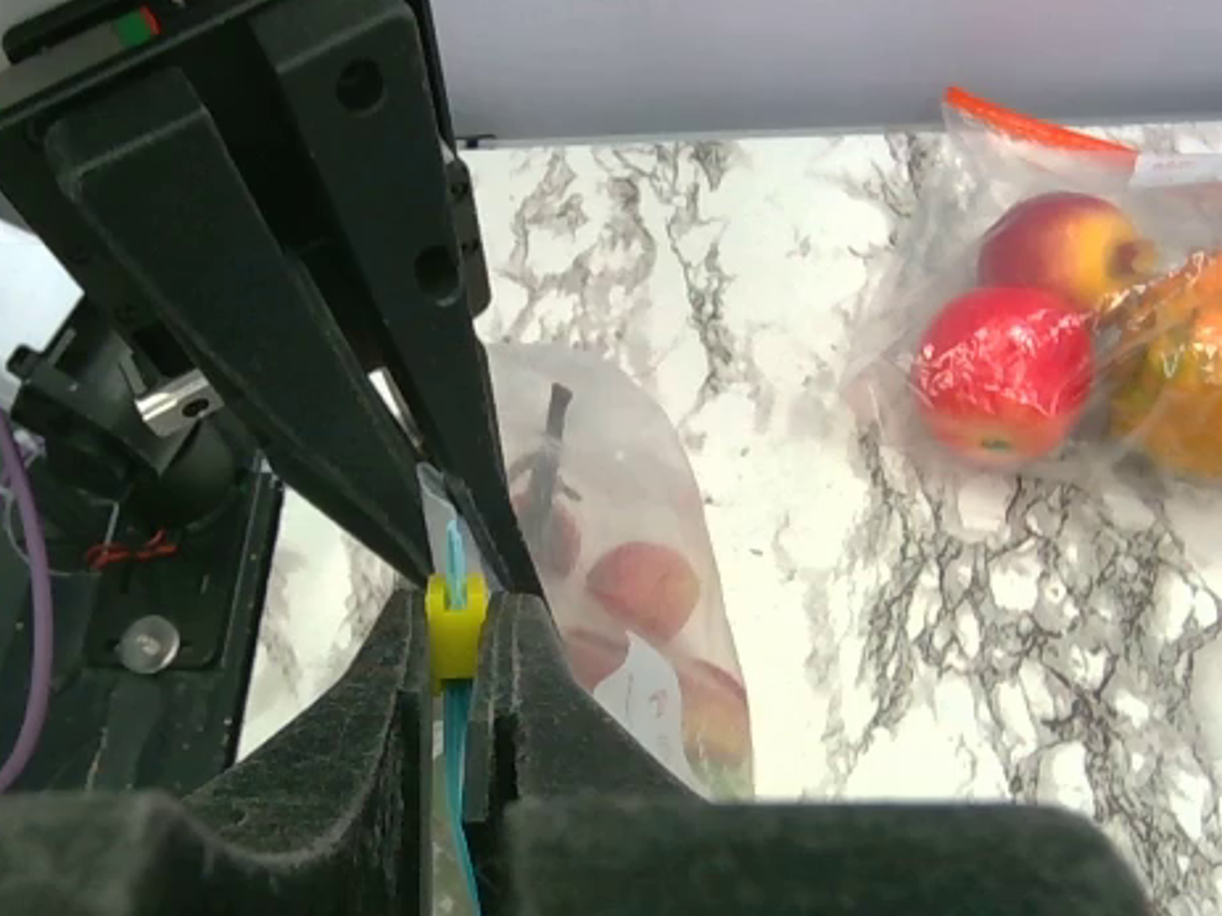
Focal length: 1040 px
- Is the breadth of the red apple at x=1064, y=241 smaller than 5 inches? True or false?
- True
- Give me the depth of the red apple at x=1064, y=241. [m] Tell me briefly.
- The depth of the red apple at x=1064, y=241 is 0.481 metres.
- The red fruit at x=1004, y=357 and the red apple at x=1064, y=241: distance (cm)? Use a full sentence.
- The red fruit at x=1004, y=357 and the red apple at x=1064, y=241 sit about 7.7 centimetres from each other.
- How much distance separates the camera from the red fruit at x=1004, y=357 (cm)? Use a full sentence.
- The camera sees the red fruit at x=1004, y=357 at a depth of 45.3 centimetres.
